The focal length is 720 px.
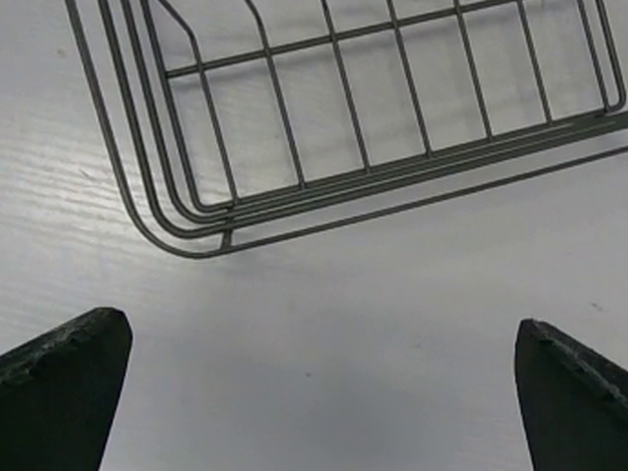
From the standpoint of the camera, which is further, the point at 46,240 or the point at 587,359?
the point at 46,240

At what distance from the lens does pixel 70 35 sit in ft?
1.08

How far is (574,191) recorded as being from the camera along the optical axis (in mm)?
355

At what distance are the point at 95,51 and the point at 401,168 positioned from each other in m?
0.15

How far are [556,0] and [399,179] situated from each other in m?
0.12

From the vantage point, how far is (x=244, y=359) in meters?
0.33

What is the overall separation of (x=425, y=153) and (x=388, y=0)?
7.5cm

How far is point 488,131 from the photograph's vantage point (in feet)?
1.15

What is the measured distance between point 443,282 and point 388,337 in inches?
1.48

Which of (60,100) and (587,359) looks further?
(60,100)

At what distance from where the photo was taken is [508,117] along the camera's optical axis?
0.35 metres

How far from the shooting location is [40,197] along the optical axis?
32.6 cm

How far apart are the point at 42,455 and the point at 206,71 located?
249mm

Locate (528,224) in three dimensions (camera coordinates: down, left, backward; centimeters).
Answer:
(-0.5, -10.7, -35.1)

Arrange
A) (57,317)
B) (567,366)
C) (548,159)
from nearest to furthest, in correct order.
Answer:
(567,366)
(57,317)
(548,159)

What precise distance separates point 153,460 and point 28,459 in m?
0.23

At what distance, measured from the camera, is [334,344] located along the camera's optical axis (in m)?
0.34

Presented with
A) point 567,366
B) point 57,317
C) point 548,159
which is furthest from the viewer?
point 548,159

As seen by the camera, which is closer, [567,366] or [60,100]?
[567,366]

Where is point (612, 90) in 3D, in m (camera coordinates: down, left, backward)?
(-0.074, -0.153, -0.359)

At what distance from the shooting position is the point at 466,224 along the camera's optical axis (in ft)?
1.14

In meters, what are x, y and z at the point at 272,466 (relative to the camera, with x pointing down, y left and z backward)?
(0.108, 0.019, -0.334)

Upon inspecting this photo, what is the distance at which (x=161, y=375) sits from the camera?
1.081ft
